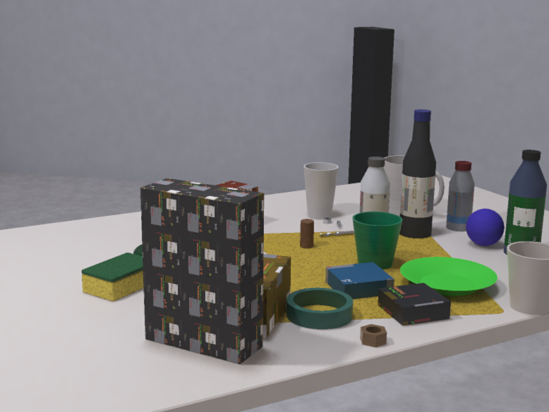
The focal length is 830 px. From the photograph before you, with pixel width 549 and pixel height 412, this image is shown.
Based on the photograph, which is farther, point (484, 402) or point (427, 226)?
point (484, 402)

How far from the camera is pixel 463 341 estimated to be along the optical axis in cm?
113.1

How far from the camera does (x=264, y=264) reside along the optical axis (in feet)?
3.846

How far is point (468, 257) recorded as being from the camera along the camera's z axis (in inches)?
56.29

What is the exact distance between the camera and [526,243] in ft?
4.043

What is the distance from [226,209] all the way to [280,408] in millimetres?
1631

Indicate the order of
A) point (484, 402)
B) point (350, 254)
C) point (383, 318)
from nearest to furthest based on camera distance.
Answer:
point (383, 318) < point (350, 254) < point (484, 402)

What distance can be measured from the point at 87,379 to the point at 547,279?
643 millimetres

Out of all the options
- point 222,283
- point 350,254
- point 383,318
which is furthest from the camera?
point 350,254

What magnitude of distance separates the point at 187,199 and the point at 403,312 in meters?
0.350

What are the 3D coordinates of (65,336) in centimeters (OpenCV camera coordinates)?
(-27.7, 17.4, 110.4)

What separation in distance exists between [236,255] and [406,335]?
0.282 m

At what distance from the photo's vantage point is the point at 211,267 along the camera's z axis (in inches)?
40.07

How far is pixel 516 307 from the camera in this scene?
1205 millimetres

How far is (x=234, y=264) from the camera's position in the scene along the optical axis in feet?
3.281

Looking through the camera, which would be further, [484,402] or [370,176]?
[484,402]

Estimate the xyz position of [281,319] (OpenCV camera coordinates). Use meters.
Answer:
(0.010, 0.160, 1.165)

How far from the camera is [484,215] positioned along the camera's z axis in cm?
146.0

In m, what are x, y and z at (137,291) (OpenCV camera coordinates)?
(-0.207, 0.130, 1.259)

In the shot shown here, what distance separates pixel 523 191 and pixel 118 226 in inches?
29.05

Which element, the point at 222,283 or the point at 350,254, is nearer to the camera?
the point at 222,283

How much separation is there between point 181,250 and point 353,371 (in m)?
0.265

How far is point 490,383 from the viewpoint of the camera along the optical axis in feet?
8.748
